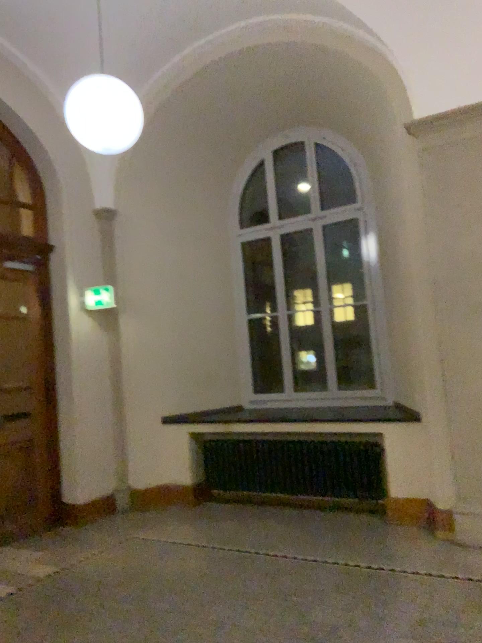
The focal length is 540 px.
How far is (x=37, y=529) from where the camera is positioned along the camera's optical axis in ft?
16.0

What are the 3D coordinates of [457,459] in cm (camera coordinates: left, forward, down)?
(-156, 387, 104)

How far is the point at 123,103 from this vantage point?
3500 millimetres

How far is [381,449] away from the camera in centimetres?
482

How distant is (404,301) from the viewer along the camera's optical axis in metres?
4.57

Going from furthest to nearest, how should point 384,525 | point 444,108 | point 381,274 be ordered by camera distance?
point 381,274 → point 384,525 → point 444,108

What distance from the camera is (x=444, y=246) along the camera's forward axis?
4078 mm

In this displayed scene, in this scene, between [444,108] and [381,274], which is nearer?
[444,108]

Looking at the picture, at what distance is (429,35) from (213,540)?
4.30 m

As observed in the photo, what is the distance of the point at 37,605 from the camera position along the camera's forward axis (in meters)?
3.45

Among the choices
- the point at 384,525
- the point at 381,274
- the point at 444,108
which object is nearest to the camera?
the point at 444,108

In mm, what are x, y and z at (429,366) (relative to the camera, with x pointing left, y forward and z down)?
(-1485, 4219, 409)

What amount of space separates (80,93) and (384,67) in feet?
8.07

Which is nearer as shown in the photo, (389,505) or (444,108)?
(444,108)

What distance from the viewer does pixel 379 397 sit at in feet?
16.3

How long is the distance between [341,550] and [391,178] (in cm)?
298

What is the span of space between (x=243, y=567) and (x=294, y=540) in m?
0.60

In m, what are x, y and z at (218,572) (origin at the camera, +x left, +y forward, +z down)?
(0.15, 3.72, 1.79)

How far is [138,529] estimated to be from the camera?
15.5 feet

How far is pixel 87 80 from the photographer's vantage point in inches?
135

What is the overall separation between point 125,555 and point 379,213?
3.52m

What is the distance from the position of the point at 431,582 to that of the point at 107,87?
3732 mm
